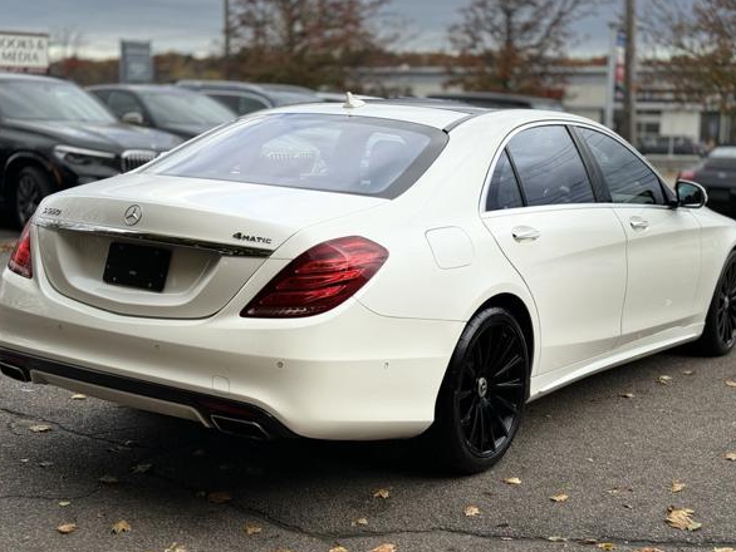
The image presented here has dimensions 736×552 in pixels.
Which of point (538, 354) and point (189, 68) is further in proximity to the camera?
point (189, 68)

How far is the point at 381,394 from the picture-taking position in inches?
162

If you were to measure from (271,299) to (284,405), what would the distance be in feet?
1.25

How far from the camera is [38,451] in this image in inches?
193

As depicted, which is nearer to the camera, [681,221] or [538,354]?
[538,354]

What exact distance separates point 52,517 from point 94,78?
6050 centimetres

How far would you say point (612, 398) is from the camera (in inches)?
244

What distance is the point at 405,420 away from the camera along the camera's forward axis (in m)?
4.21

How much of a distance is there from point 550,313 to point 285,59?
36.6 metres

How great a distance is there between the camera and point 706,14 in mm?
30112

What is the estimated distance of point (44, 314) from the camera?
4.37 meters

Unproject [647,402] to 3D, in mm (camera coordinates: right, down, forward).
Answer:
(1541, 696, 6125)

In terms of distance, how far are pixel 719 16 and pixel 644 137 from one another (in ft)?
155

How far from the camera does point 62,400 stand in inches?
224

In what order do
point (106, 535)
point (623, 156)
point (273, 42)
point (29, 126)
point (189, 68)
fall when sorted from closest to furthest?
point (106, 535) → point (623, 156) → point (29, 126) → point (273, 42) → point (189, 68)

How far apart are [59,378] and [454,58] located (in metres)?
38.8

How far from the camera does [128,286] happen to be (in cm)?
423

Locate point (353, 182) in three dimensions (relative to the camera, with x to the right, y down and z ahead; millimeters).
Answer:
(-59, -384, 4559)

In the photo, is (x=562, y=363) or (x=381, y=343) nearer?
(x=381, y=343)

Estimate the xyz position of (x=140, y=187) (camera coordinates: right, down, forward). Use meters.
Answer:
(-0.92, -0.36, 4.48)

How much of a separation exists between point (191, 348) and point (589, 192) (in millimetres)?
2528

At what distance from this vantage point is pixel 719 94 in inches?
1238

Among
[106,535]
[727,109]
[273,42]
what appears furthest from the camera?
[273,42]
